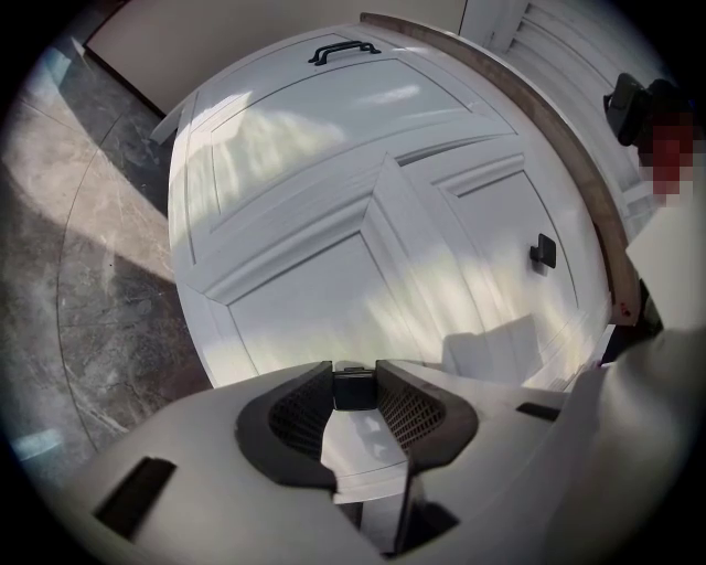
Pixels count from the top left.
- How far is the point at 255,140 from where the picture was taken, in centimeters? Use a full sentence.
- The point at 255,140 is at a depth of 15.8cm.
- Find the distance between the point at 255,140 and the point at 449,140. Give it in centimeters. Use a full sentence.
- distance from the point at 255,140 to the point at 449,140 is roughly 23.2cm
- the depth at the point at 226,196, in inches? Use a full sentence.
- The camera sees the point at 226,196 at a depth of 6.0in.
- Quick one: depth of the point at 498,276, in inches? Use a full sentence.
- The depth of the point at 498,276 is 5.0in.
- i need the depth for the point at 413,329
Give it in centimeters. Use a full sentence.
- Relative to the camera, the point at 413,329 sits at a depth of 11.3cm.
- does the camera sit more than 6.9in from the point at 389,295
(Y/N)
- N
